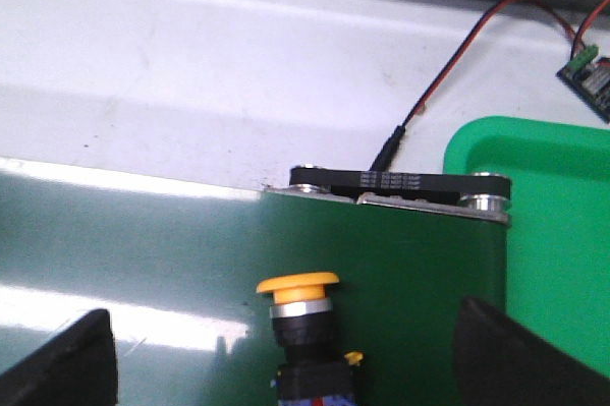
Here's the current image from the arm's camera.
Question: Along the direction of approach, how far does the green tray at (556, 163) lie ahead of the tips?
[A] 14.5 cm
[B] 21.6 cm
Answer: B

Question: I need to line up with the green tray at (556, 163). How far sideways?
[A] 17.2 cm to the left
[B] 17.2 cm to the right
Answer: B

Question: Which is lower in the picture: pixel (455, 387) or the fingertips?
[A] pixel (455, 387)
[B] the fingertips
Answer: A

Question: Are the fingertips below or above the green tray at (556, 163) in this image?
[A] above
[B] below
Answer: B

